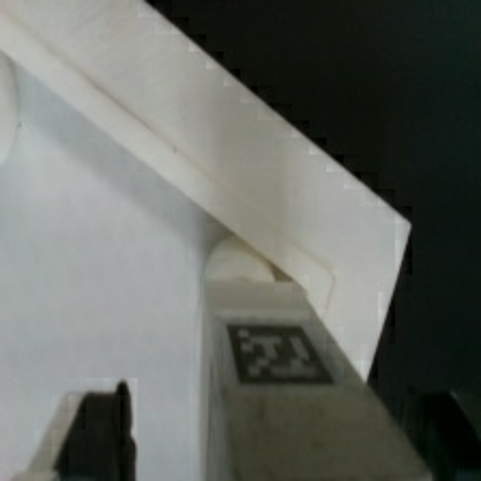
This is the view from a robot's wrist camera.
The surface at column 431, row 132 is 0 cm above the table.
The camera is 14 cm above the table.
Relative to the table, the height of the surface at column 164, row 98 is 3 cm.
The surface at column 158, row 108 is 3 cm above the table.
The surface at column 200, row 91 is 3 cm above the table.
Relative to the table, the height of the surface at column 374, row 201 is 3 cm.
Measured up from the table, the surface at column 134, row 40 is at 3 cm.
